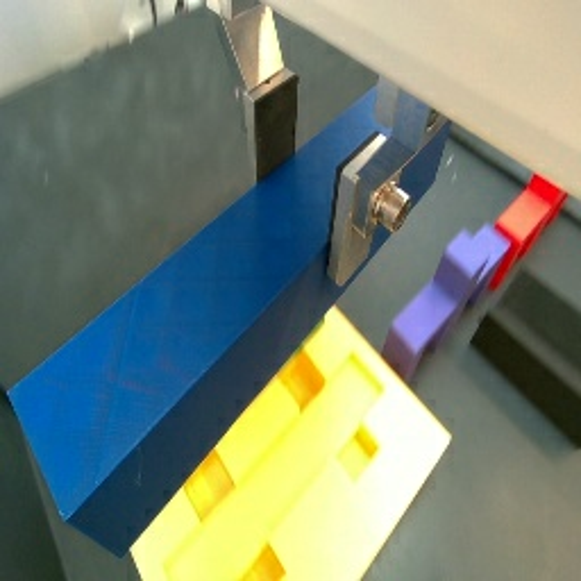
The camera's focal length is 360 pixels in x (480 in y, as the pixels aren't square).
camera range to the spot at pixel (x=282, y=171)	6.3 inches.
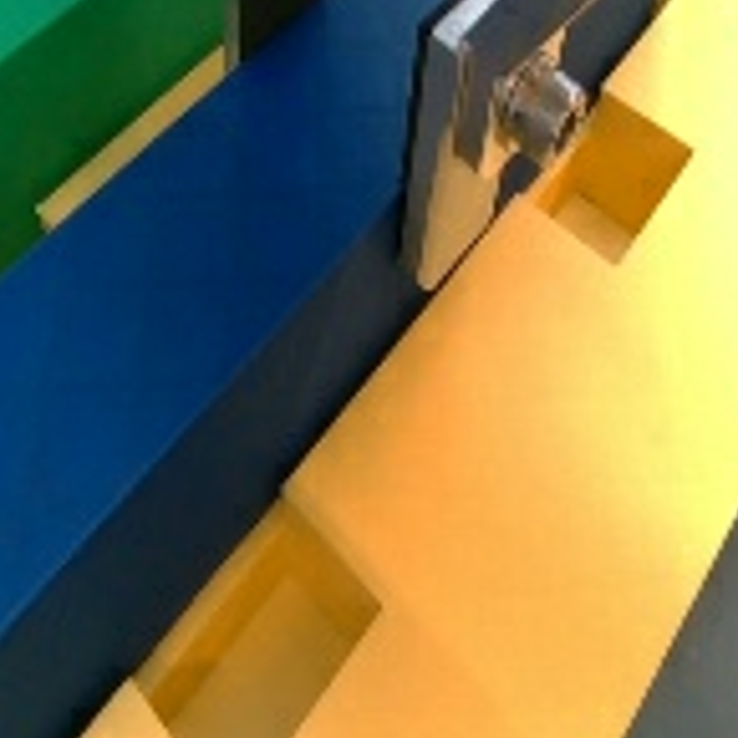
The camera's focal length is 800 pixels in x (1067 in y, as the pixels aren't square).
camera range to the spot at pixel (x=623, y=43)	7.2 inches.
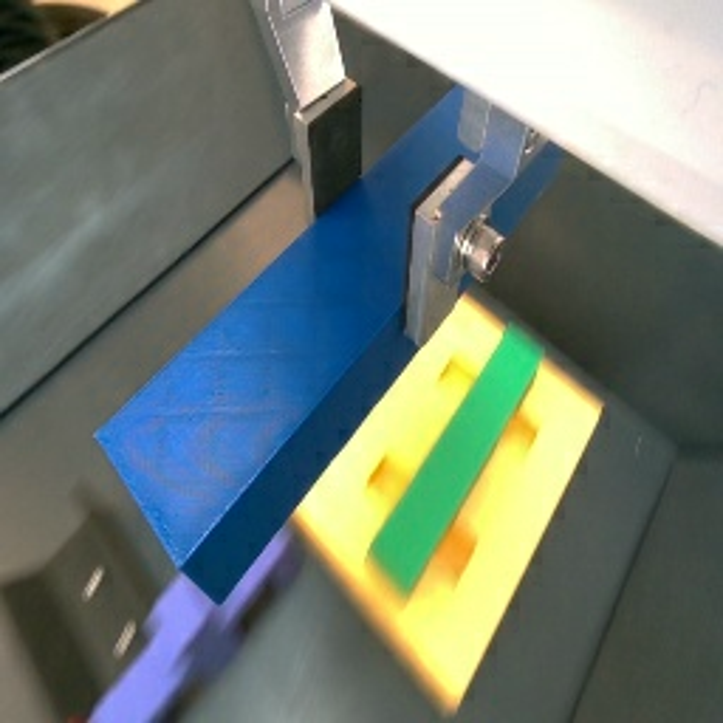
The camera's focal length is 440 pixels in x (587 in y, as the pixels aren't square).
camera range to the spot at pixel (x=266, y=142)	23.7 inches.
